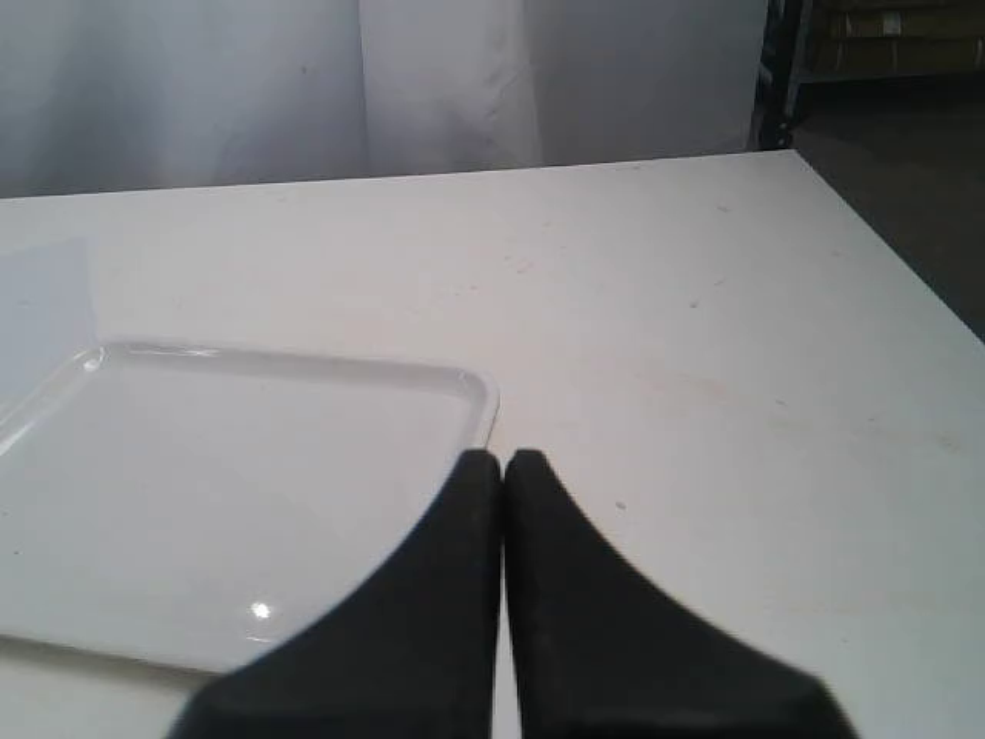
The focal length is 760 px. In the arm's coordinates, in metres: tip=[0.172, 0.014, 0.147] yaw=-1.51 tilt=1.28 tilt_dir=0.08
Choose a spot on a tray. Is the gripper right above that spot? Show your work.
Tray: pixel (476, 385)
Where the gripper would land: below the image
Gap right in the image ≈ -0.014 m
Gap up in the image ≈ 0.245 m
Image right, in the arm's axes = (cos(yaw), sin(yaw)) = (cos(-1.51), sin(-1.51)) = (0.061, -0.998)
Image up, in the arm's axes = (-sin(yaw), cos(yaw)) = (0.998, 0.061)
Move = gap right × image right + gap up × image up = -0.014 × (0.061, -0.998) + 0.245 × (0.998, 0.061) = (0.244, 0.029) m
New position = tip + move = (0.172, 0.014) + (0.244, 0.029) = (0.416, 0.043) m
Length of the move = √(0.244² + 0.029²) = 0.246 m
Lined up (within 0.02 m)? 0.246 ≥ 0.02, so no
